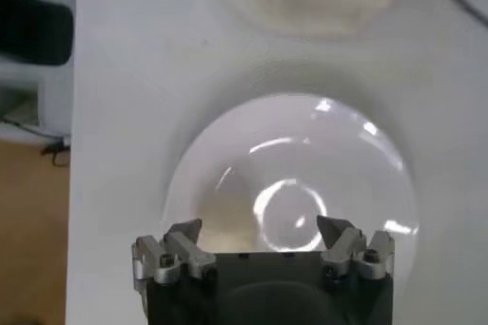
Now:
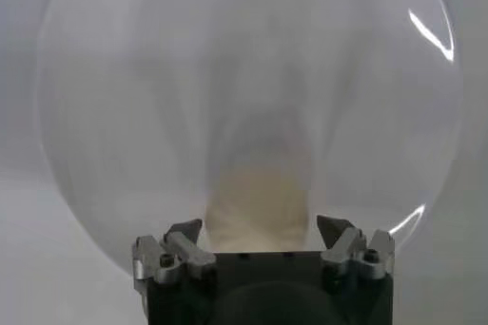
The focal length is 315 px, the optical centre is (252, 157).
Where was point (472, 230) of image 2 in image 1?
[438, 305]
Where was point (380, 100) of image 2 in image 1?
[365, 217]
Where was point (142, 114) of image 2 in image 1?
[217, 230]
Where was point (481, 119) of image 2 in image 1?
[440, 226]
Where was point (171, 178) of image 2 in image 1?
hidden
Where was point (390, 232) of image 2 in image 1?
hidden
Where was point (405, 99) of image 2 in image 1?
[382, 217]
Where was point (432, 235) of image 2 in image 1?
[408, 307]
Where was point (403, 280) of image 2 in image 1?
out of view
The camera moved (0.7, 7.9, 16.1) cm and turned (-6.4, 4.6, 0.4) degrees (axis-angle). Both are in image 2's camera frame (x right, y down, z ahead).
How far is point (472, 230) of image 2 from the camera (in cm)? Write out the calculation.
Same point in image 1: (438, 305)
Lens distortion: small
With the camera's turn undone = (438, 305) rotated by (6.4, -4.6, -0.4) degrees = (399, 258)
Disparity in x = 399 - 472 = -73 px
Pixels from centre = 399 - 252 = 147 px
Depth = (focal length * move right - pixels from centre * move ahead) / disparity = (315 * 0.7 - 147 * 16.1) / (-73) = (220.5 - 2366.7) / (-73) = -2146.2 / (-73) = 29.4 cm
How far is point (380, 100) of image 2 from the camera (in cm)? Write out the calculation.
Same point in image 1: (365, 217)
Lens distortion: small
With the camera's turn undone = (365, 217) rotated by (6.4, -4.6, -0.4) degrees = (336, 179)
Disparity in y = 179 - 100 = 79 px
Pixels from centre = 179 - 157 = 22 px
Depth = (focal length * move down - pixels from centre * move ahead) / disparity = (315 * 7.9 - 22 * 16.1) / 79 = (2488.5 - 354.2) / 79 = 2134.3 / 79 = 27.0 cm
